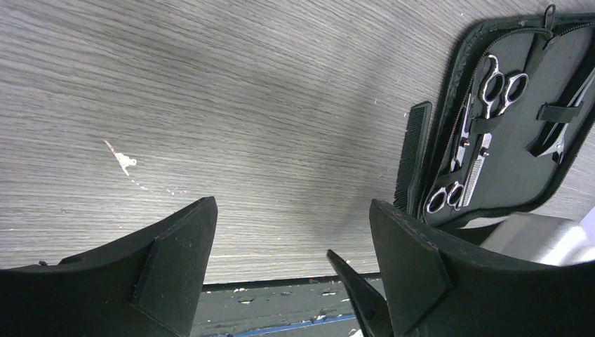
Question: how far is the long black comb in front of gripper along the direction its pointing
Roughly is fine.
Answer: 106 mm.

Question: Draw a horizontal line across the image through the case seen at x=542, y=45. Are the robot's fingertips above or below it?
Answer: Below.

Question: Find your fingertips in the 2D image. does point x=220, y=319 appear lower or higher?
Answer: Lower.

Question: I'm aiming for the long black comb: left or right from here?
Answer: Right.

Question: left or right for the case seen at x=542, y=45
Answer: Right.

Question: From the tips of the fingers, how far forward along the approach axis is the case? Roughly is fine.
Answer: 158 mm.

